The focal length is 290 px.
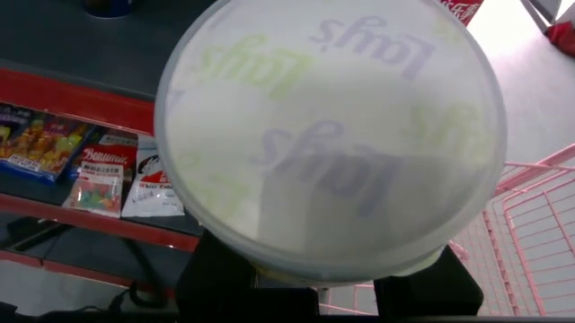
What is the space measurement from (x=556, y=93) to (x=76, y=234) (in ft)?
10.200

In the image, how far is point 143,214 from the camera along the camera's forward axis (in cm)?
67.2

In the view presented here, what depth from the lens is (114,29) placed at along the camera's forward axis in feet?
1.285

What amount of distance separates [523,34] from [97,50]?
3374 millimetres

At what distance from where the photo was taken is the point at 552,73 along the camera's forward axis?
7.664 ft

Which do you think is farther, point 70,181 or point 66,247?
point 66,247

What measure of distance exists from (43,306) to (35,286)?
78 millimetres

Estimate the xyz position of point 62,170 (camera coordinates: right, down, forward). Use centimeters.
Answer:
(-52.7, 1.4, 68.6)

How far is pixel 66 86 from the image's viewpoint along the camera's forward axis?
0.322 meters

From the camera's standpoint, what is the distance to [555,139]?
1927 mm

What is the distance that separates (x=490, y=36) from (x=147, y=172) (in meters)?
2.977

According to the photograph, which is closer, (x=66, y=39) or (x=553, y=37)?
(x=66, y=39)

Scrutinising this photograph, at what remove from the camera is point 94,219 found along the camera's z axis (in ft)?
2.204

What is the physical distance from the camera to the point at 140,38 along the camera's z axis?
387 millimetres

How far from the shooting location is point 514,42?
2497mm

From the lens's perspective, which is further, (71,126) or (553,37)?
(553,37)

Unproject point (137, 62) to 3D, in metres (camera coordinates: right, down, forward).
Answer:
(-0.183, -0.125, 0.358)

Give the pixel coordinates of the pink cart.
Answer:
(539, 215)

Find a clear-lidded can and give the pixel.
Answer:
(328, 135)
